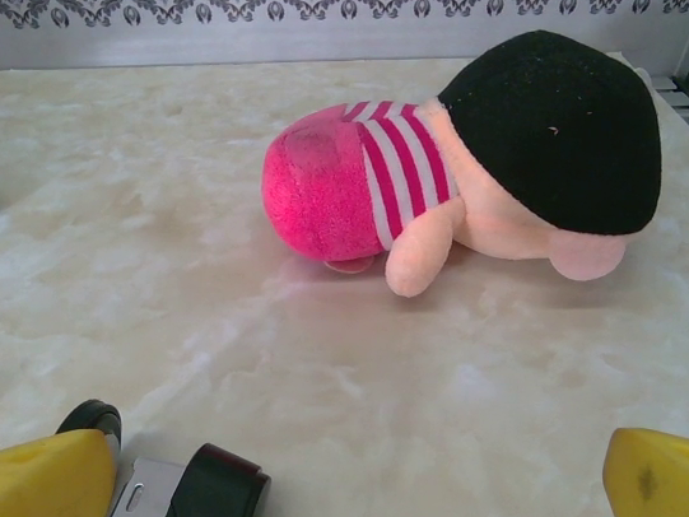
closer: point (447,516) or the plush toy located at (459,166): Point (447,516).
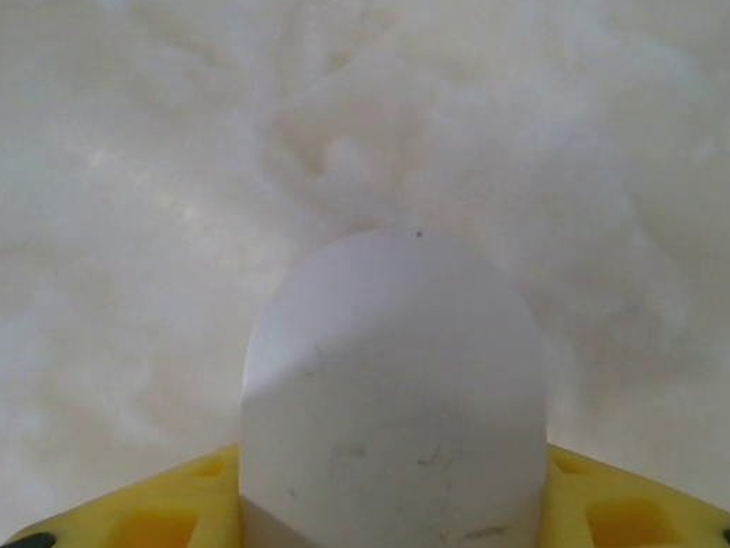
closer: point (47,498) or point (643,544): Point (643,544).
